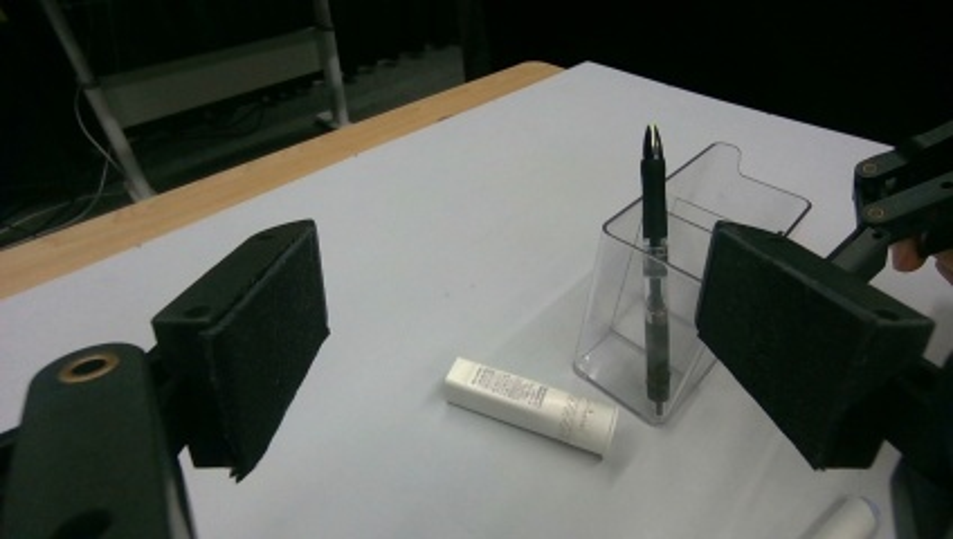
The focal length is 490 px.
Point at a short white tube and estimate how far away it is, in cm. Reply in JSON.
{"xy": [533, 405], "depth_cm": 24.2}
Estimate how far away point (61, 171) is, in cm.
150.4
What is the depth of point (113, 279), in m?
0.342
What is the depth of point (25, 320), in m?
0.312
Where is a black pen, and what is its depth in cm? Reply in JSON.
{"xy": [655, 270], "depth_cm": 20.6}
